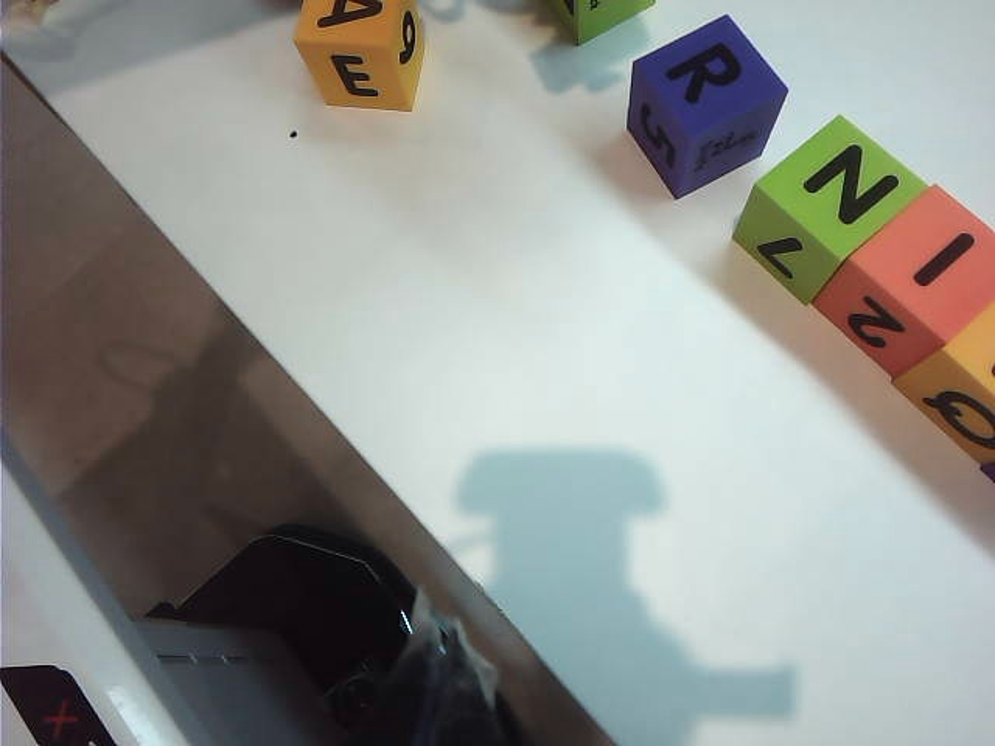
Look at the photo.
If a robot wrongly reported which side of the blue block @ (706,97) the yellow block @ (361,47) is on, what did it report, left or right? right
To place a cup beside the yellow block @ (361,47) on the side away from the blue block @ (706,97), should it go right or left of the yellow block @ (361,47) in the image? left
